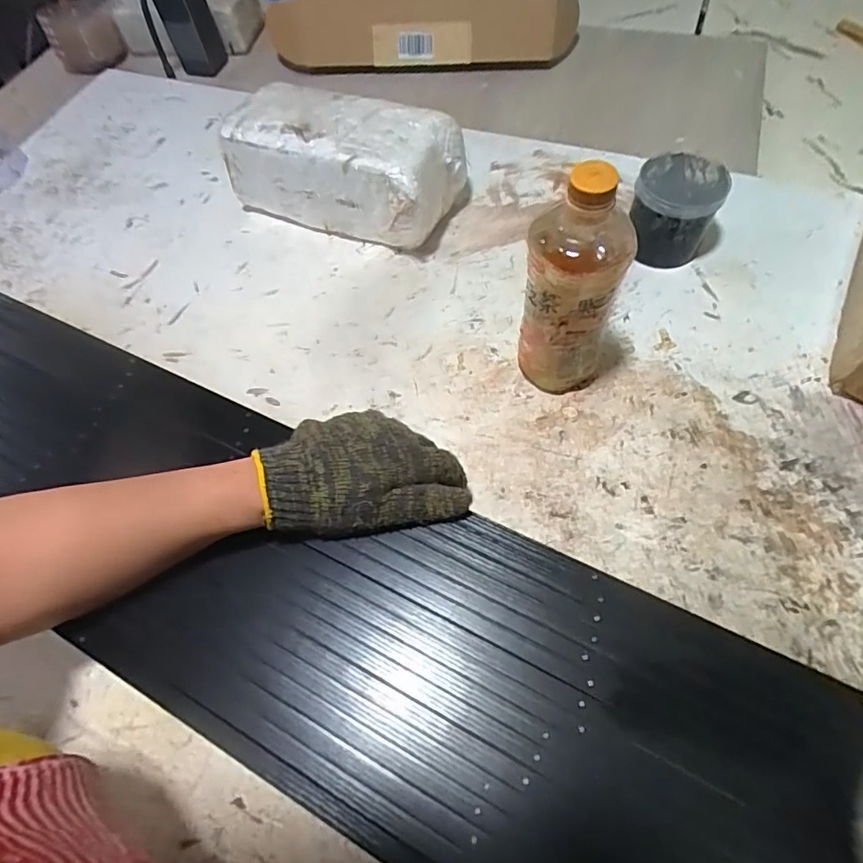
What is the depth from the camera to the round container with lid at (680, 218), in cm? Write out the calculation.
Edge pixels: (675, 152), (675, 268)
True size parallel to the image plane ~ 11.6 cm
Apparent size = 268 - 152 = 116 px
Focal length ~ 530 px
Depth = focal length * true size / apparent size = 530 * 11.6 / 116 = 53.0 cm
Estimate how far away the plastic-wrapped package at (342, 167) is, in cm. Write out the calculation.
Edge pixels: (219, 134), (466, 186)
True size parallel to the image plane ~ 27.5 cm
Apparent size = sqrt((466 - 219)**2 + (186 - 134)**2) = 252 px
Depth = focal length * true size / apparent size = 530 * 27.5 / 252 = 57.8 cm
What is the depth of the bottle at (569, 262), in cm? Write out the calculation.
Edge pixels: (610, 162), (532, 385)
True size parallel to the image plane ~ 18.0 cm
Apparent size = sqrt((610 - 532)**2 + (385 - 162)**2) = 236 px
Depth = focal length * true size / apparent size = 530 * 18.0 / 236 = 40.4 cm
